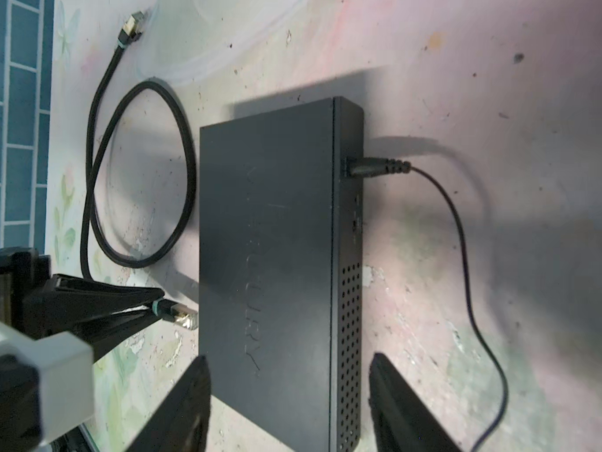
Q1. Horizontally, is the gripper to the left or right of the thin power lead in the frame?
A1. left

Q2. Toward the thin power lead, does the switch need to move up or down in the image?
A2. up

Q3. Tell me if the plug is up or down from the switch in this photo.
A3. down

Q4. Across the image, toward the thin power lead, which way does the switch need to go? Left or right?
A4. right

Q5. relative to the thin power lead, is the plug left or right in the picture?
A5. left

